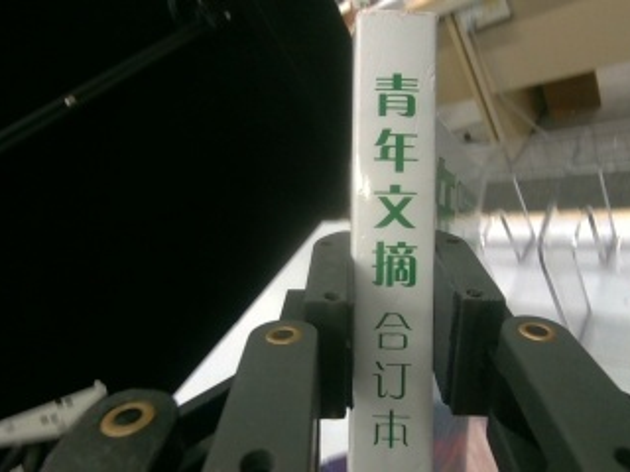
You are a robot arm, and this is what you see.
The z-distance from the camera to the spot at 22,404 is 115.4 cm.
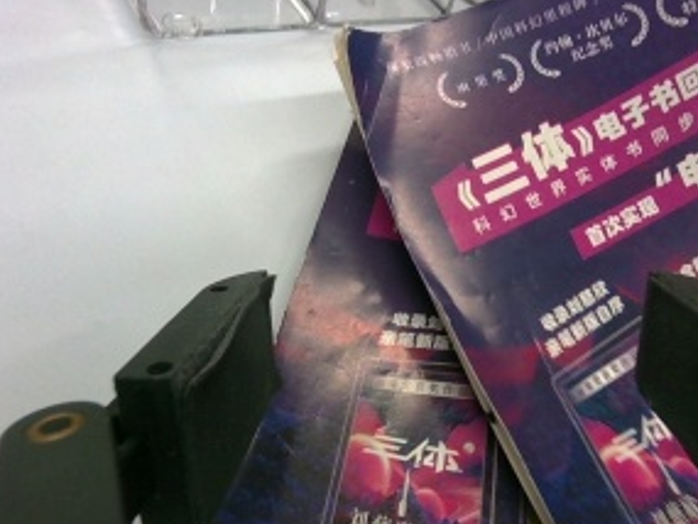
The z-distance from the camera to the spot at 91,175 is 18.3 cm.
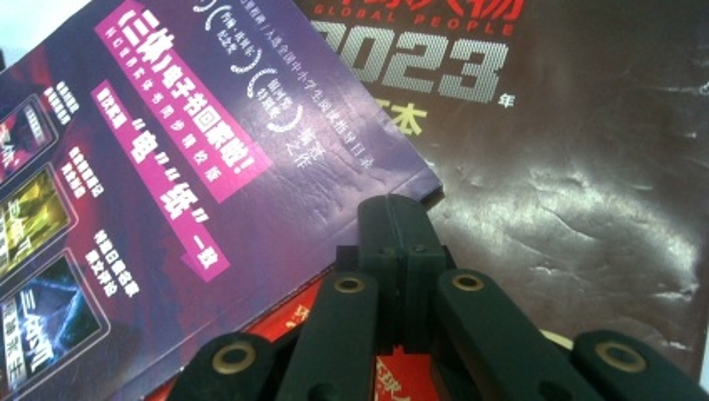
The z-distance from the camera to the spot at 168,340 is 11.8 cm.
